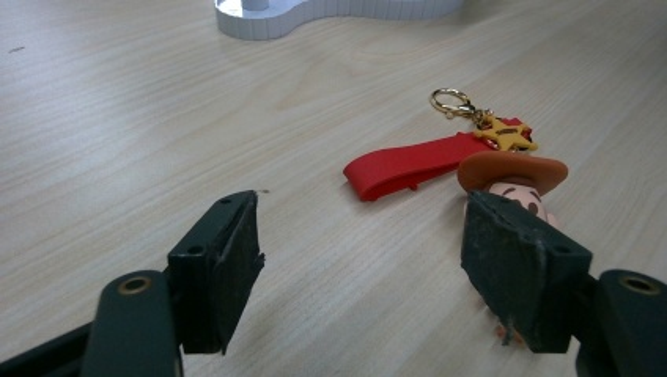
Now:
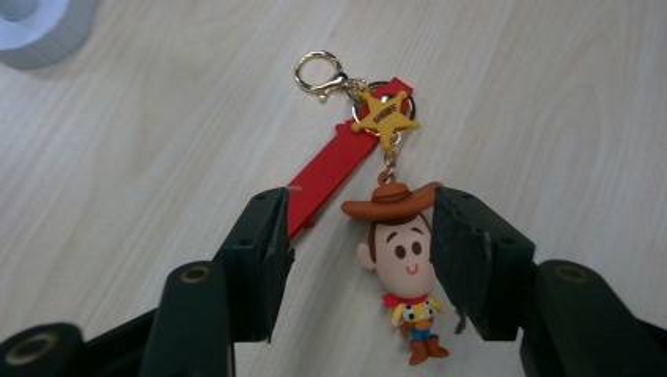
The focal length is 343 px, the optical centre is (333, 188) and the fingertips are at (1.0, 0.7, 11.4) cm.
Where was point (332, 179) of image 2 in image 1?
[445, 159]
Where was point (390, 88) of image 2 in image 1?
[512, 122]
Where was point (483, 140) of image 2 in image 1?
[593, 189]
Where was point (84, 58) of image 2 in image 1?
[275, 44]
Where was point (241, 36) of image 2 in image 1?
[395, 67]
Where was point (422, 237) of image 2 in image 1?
[538, 202]
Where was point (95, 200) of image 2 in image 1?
[237, 112]
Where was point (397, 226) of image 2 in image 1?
[517, 185]
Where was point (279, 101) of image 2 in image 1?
[412, 107]
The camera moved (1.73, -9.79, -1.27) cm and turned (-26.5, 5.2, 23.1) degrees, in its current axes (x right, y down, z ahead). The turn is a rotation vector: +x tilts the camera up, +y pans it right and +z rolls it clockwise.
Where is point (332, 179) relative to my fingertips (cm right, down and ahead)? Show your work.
In image 1: (445, 159)
Lens distortion: small
Corrected for the turn = (445, 159) rotated by (26.5, -5.2, -23.1) degrees = (371, -59)
Parallax in y = -59 - 179 = -238 px
Pixels from centre = -59 - 188 = -247 px
Depth = (focal length × move down - pixels from centre × move ahead) / parallax = (343 × (-9.79) - (-247) × (-1.27)) / (-238) = (-3357.97 - 313.69) / (-238) = -3671.66 / (-238) = 15.4 cm
Right of the camera = (x - centre x) × depth / focal length = (332 - 333) × 15.4 / 343 = 0.0 cm
Down from the camera = (y - centre y) × depth / focal length = (179 - 188) × 15.4 / 343 = -0.4 cm
From the fingertips = (right, down, depth) - fingertips = (0.0, -0.4, 15.4) - (1.0, 0.7, 11.4) = (-1.0, -1.1, 4.0) cm
If I closed now, would that point be between the fingertips? no
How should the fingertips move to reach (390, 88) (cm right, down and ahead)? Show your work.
In image 1: (512, 122)
Lens distortion: small
Corrected for the turn = (512, 122) rotated by (26.5, -5.2, -23.1) degrees = (433, -146)
Parallax in y = -146 - 88 = -234 px
Pixels from centre = -146 - 188 = -334 px
Depth = (focal length × move down - pixels from centre × move ahead) / parallax = (343 × (-9.79) - (-334) × (-1.27)) / (-234) = (-3357.97 - 424.18) / (-234) = -3782.15 / (-234) = 16.2 cm
Right of the camera = (x - centre x) × depth / focal length = (390 - 333) × 16.2 / 343 = 2.7 cm
Down from the camera = (y - centre y) × depth / focal length = (88 - 188) × 16.2 / 343 = -4.7 cm
From the fingertips = (right, down, depth) - fingertips = (2.7, -4.7, 16.2) - (1.0, 0.7, 11.4) = (1.7, -5.4, 4.8) cm
If I closed now, would that point be between the fingertips? no
